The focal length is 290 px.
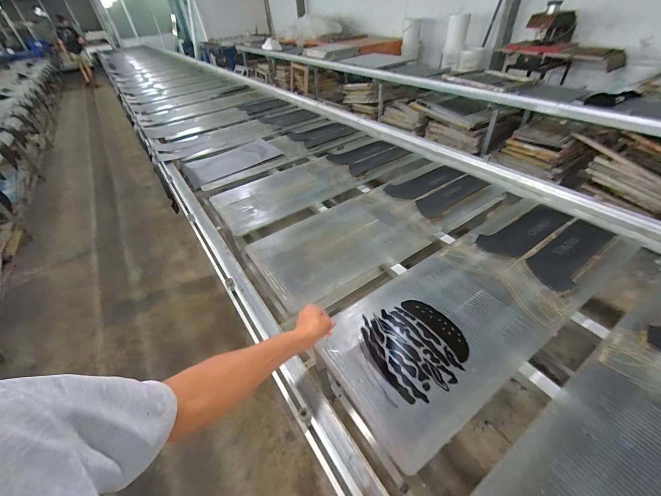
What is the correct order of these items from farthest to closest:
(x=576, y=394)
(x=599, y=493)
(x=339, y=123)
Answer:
(x=339, y=123) → (x=576, y=394) → (x=599, y=493)

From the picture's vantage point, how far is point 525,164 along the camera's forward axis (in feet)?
7.031

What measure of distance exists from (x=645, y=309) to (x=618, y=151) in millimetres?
1739

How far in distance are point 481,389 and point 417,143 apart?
1.390m

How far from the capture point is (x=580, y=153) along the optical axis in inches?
77.19

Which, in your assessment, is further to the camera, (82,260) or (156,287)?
(82,260)

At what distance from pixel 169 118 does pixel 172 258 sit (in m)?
1.159

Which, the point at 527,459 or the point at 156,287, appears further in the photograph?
the point at 156,287

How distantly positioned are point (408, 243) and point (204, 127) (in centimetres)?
187.9

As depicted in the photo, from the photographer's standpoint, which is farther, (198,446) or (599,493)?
(198,446)

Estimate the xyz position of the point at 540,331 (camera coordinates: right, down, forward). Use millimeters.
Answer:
(555, 221, 759)

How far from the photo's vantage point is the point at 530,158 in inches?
83.22

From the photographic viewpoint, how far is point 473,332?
781 millimetres

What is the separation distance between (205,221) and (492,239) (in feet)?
3.880

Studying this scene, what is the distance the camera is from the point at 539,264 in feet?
3.033

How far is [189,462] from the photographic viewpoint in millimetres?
1245

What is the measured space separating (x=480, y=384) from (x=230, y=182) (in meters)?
1.380

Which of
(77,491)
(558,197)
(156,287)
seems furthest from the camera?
(156,287)

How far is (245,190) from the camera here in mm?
1458

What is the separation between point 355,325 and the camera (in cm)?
81.5

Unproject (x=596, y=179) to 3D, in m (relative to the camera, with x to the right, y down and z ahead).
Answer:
(1.701, -0.439, 1.844)

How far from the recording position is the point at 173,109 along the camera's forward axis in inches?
94.47

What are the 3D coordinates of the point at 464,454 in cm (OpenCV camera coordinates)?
(55.5, 85.0, 118.8)
